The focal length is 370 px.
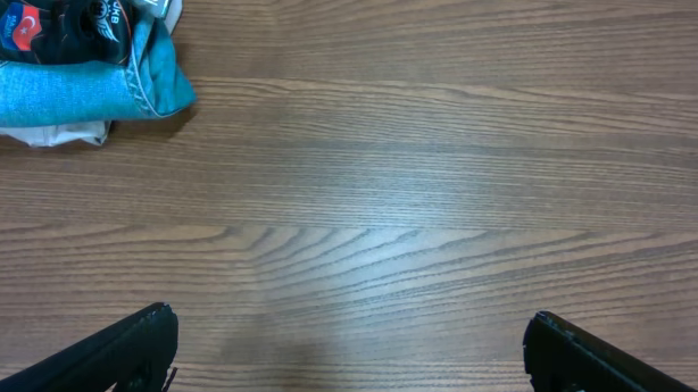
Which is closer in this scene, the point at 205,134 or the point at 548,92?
the point at 205,134

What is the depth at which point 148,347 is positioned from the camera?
0.083m

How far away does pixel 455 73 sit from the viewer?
40.9 cm

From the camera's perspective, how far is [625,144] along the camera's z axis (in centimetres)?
39.7

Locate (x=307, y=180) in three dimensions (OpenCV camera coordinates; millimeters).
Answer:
(-41, -16, 367)

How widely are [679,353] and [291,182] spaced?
0.402 metres

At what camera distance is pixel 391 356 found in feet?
1.076

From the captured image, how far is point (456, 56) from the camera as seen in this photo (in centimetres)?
41.5

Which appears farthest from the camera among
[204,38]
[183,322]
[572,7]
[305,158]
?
[572,7]

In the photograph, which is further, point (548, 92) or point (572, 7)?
point (572, 7)

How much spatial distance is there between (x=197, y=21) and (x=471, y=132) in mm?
325

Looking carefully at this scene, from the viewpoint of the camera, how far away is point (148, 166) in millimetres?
362

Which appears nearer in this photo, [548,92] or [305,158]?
[305,158]

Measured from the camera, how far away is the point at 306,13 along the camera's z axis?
1.374 ft

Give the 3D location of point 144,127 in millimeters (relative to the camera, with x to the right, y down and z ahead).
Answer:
(-205, -69, 372)

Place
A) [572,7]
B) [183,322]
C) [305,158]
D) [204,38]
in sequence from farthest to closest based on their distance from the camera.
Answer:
[572,7], [204,38], [305,158], [183,322]

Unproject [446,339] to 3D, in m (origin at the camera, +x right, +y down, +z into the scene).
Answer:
(0.088, 0.130, 0.334)

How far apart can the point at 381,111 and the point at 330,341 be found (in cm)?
23.3

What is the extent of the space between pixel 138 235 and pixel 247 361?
15.3cm

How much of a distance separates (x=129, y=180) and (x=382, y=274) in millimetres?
260

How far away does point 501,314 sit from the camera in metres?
0.343

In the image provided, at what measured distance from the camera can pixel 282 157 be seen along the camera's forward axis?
1.219 ft

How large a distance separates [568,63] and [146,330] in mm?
490
